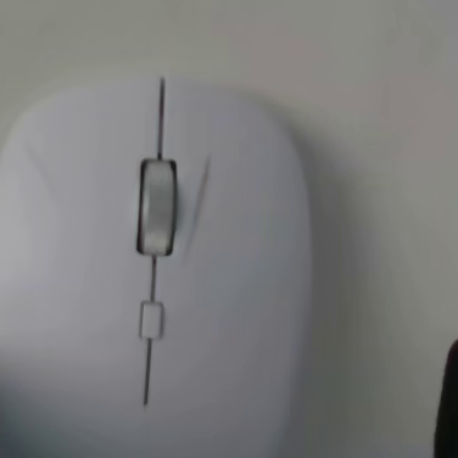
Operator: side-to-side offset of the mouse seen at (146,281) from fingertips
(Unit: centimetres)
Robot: Left: 0.2 cm.
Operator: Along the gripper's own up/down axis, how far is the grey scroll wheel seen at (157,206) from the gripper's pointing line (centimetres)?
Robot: Up: 1.8 cm.
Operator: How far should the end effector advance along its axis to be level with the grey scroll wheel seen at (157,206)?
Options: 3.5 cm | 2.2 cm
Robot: 2.2 cm
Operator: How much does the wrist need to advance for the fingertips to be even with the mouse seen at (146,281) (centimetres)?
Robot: 1.7 cm.
